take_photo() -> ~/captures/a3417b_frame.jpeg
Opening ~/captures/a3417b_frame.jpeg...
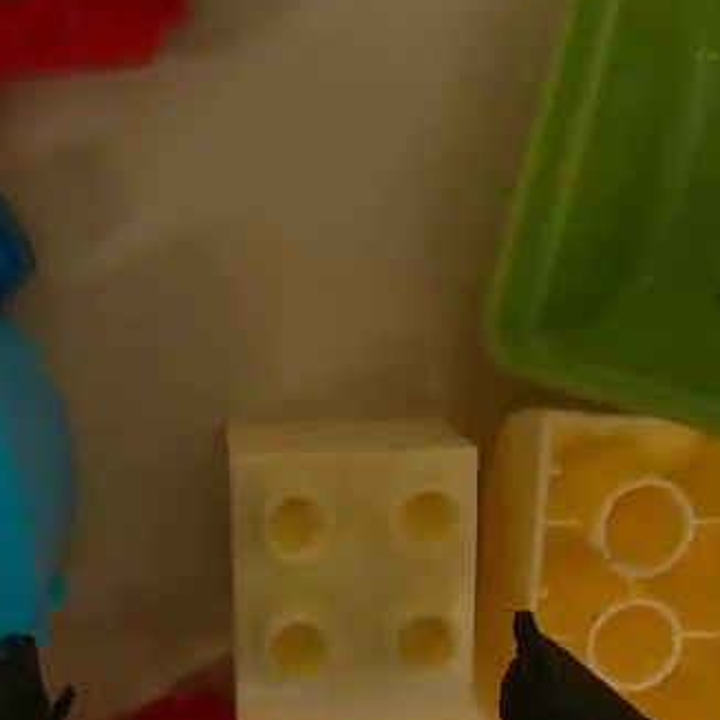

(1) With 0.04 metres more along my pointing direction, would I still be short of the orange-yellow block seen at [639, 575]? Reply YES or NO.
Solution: NO
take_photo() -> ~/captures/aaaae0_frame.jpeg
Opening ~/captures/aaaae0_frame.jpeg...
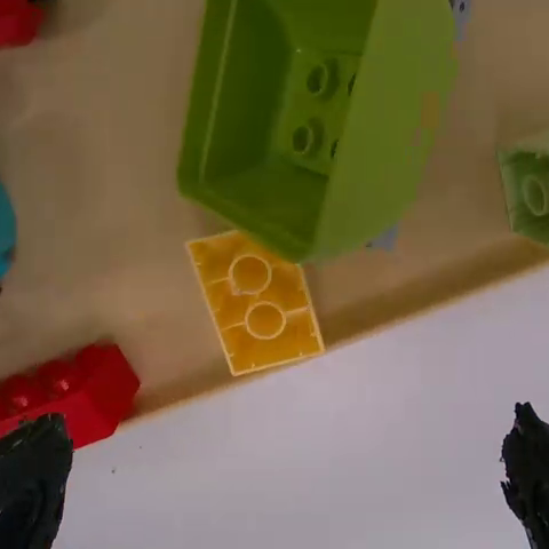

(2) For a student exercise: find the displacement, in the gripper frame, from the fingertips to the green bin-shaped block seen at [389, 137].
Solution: right by 0.022 metres; up by 0.058 metres; forward by 0.030 metres
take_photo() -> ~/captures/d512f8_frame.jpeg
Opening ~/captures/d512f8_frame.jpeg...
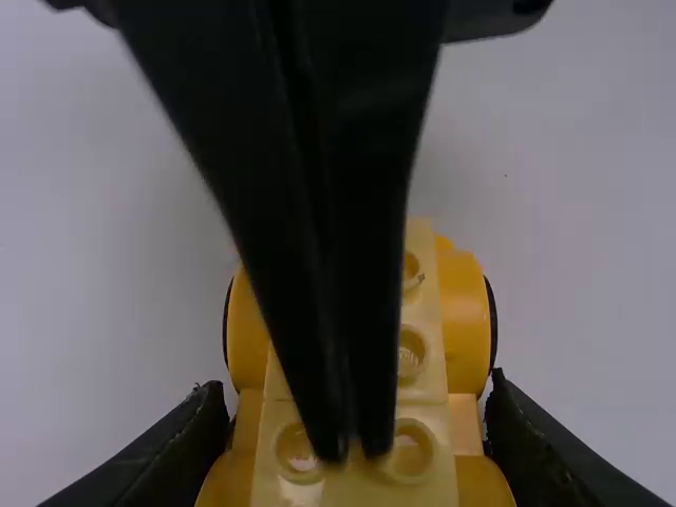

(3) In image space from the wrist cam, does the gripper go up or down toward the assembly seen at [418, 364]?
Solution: up
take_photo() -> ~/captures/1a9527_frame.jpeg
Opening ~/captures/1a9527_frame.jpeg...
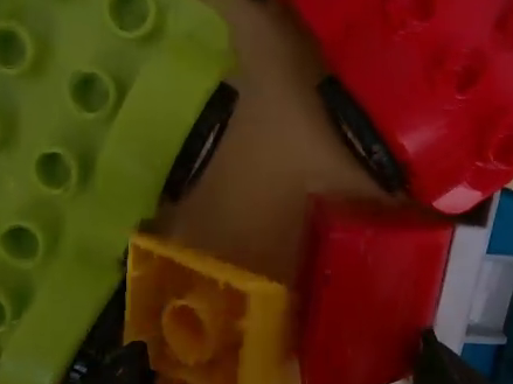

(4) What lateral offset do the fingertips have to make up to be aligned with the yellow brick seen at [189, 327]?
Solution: left by 0.018 metres
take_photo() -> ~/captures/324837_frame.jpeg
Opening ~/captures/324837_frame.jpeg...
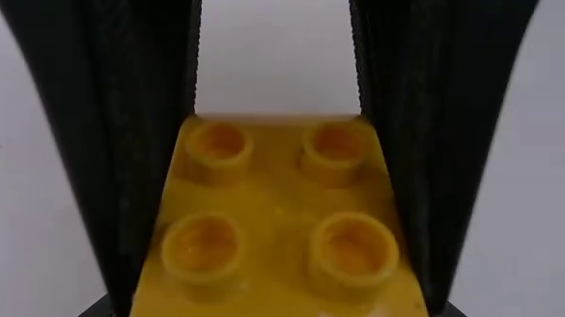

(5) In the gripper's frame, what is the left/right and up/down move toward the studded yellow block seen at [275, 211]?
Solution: right by 0.001 metres; up by 0.044 metres
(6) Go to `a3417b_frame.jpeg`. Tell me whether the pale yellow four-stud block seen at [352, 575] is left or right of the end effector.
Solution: right
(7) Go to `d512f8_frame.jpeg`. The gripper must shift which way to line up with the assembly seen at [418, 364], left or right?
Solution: right
